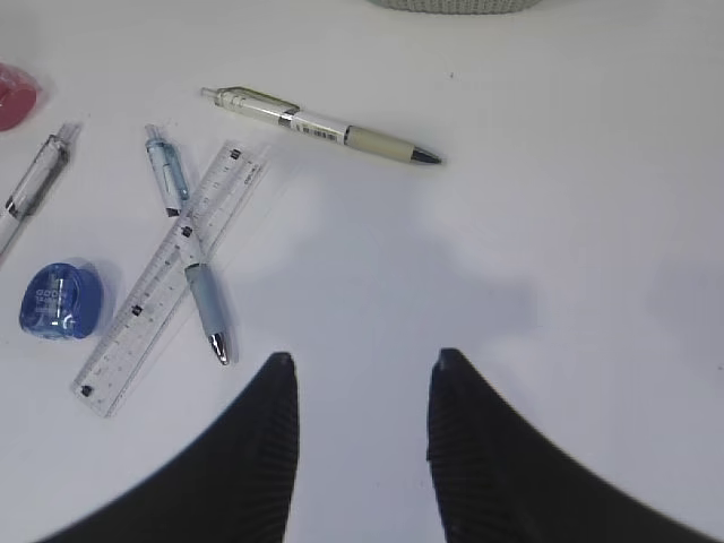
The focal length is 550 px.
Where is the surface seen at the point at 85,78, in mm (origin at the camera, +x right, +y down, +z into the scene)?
(-175, -108, 353)

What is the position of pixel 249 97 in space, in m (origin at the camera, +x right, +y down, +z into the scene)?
(-0.066, -0.088, 0.324)

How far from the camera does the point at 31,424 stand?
299 millimetres

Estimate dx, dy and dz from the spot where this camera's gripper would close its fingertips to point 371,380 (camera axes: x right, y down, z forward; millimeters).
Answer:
(5, 41, 158)

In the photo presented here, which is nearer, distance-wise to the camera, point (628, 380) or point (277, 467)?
point (277, 467)

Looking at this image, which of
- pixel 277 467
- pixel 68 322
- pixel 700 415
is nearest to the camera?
pixel 277 467

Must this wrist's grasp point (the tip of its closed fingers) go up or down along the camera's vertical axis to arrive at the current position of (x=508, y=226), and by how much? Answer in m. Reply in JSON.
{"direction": "up", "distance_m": 0.037}

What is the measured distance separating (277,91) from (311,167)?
0.06 meters

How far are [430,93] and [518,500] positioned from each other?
27.8 cm

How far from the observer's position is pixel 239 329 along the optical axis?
296mm

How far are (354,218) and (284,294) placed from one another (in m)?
0.06

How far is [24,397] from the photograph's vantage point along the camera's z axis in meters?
0.30

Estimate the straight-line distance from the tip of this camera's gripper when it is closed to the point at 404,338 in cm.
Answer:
16.4

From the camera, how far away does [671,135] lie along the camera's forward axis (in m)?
0.29

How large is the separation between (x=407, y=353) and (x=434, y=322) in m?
0.02

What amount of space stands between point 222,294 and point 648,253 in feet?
0.72

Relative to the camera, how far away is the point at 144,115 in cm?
33.9

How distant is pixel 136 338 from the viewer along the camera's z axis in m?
0.30

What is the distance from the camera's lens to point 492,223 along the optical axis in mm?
292

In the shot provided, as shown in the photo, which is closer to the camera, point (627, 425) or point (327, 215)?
point (627, 425)

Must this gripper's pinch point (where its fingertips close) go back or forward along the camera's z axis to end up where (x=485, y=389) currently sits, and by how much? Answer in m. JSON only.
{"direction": "back", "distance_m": 0.023}

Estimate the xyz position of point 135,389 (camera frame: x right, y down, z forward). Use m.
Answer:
(-0.121, 0.074, 0.296)

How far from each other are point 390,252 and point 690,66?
0.19 m

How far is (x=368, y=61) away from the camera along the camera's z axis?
0.33 meters

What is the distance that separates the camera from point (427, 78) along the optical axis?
32.0 cm

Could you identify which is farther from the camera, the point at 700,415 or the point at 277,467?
the point at 700,415

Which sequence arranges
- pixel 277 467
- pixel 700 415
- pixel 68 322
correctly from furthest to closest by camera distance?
pixel 68 322 > pixel 700 415 > pixel 277 467
